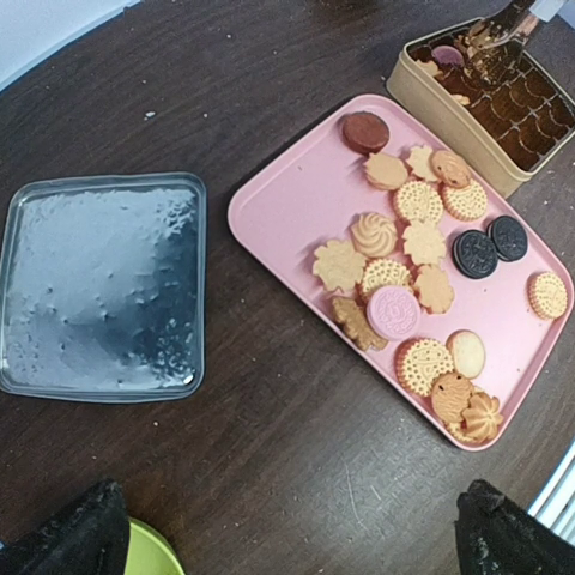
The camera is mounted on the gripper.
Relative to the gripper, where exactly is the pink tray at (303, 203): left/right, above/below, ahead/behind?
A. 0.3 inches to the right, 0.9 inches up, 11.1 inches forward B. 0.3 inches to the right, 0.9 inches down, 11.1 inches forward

A. 0.3 inches to the right, 0.9 inches up, 11.1 inches forward

